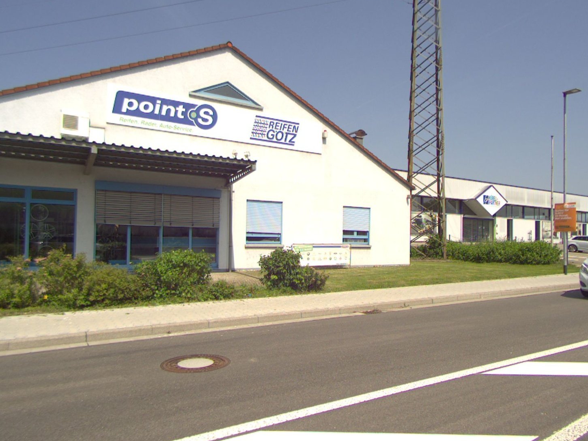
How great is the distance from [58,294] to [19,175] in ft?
21.5

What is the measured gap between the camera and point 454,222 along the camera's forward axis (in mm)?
43102

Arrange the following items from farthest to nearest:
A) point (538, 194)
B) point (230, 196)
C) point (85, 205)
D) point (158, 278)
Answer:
point (538, 194)
point (230, 196)
point (85, 205)
point (158, 278)

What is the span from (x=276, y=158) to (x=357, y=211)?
5.04m

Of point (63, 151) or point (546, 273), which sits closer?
point (63, 151)

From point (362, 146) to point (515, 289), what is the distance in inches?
378

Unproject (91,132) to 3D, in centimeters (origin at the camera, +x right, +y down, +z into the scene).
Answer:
(-665, -278, 1292)

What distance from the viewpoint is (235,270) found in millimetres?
15101

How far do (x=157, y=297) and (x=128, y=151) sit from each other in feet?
18.1

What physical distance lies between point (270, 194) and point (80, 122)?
7.45m

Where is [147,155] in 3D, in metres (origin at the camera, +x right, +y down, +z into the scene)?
(-4.66, -2.00, 12.57)

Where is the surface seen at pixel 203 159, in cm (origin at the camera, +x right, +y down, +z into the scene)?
(-311, -200, 1358)

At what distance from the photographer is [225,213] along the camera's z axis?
51.7ft

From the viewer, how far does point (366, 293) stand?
1029 cm

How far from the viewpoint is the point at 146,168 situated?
14.1 m

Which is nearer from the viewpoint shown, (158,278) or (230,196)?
(158,278)

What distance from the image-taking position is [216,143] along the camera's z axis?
15.6m

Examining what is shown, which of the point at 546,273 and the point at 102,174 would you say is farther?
the point at 546,273

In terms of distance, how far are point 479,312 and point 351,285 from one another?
3937 mm

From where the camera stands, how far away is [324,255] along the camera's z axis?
17530mm

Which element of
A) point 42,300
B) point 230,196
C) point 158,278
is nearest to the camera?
point 42,300

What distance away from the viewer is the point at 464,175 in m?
43.3

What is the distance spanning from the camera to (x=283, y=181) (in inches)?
678
